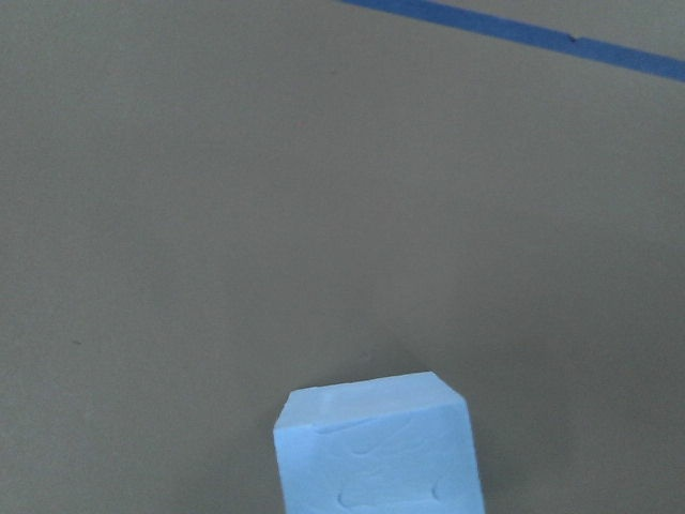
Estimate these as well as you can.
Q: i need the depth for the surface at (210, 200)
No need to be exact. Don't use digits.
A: Twenty-three centimetres
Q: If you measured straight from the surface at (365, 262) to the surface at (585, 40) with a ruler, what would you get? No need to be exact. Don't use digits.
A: Fifteen centimetres
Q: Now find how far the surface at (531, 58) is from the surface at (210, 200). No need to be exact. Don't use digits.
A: Sixteen centimetres
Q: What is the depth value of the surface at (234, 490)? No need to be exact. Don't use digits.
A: Twenty-two centimetres
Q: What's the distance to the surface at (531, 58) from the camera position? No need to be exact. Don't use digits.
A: Twenty-three centimetres
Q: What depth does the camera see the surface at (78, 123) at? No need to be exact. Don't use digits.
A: Twenty-three centimetres
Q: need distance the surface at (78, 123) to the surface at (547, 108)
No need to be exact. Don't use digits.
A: Twenty-two centimetres
